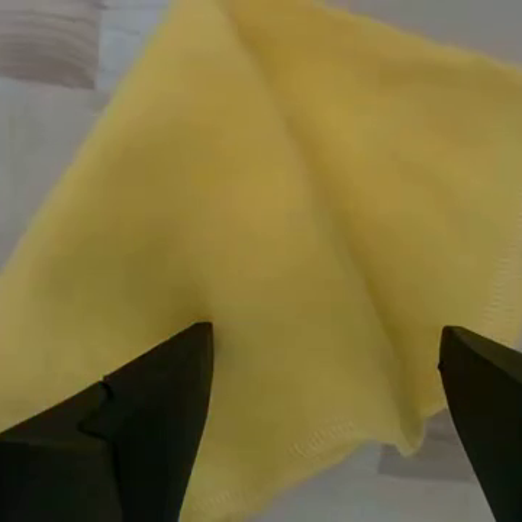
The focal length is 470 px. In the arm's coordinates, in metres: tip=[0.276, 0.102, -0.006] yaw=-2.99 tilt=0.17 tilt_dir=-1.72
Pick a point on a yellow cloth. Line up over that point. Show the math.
Yellow cloth: at (284, 232)
Where the gripper would land: (327, 337)
Error right in the picture: about -0.010 m
Error up in the picture: about 0.025 m
Picture right, in the arm's axes = (cos(yaw), sin(yaw)) = (cos(-2.99), sin(-2.99)) = (-0.989, -0.151)
Picture up, in the arm's axes = (-sin(yaw), cos(yaw)) = (0.151, -0.989)
Move = error right * picture right + error up * picture up = -0.010 * (-0.989, -0.151) + 0.025 * (0.151, -0.989) = (0.014, -0.023) m
New position = tip + move = (0.276, 0.102) + (0.014, -0.023) = (0.290, 0.079) m
Distance to move = sqrt(0.014^2 + (-0.023)^2) = 0.027 m
Lined up before moving (within 0.02 m)? 0.027 >= 0.02, so no
